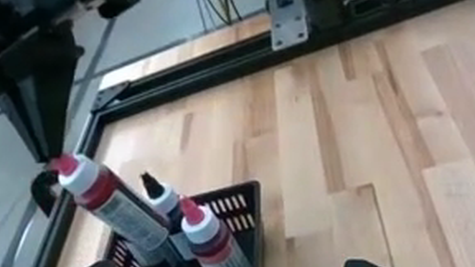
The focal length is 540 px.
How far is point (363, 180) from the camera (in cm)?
51.1
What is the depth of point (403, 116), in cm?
55.4
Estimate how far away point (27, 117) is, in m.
0.367
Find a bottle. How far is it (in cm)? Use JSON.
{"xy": [215, 246], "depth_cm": 42.4}
